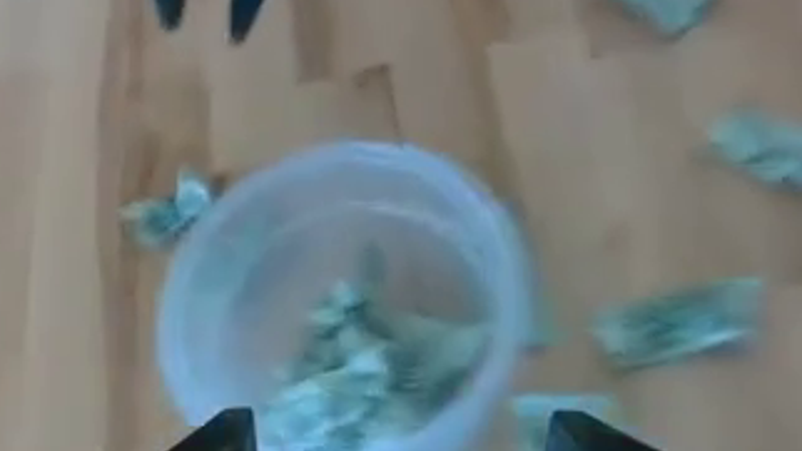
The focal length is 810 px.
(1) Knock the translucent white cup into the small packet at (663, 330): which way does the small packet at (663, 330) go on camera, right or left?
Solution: right
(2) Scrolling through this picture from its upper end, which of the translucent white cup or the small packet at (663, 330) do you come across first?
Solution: the translucent white cup
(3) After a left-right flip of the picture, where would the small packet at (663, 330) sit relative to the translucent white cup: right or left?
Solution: left
